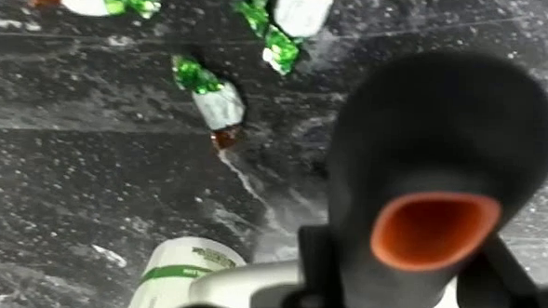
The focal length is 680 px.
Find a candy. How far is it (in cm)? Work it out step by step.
Pixel: (213, 93)
Edges: (188, 57), (238, 137)
Size in pixels = √((238 - 188)² + (137 - 57)²) = 94 px
Actual size ≈ 4.7 cm
Distance from the camera = focal length · actual size / size in pixels = 680 · 4.7 / 94 = 34.0 cm
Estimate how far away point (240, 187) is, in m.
0.38
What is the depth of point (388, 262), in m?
0.14
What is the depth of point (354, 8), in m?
0.29
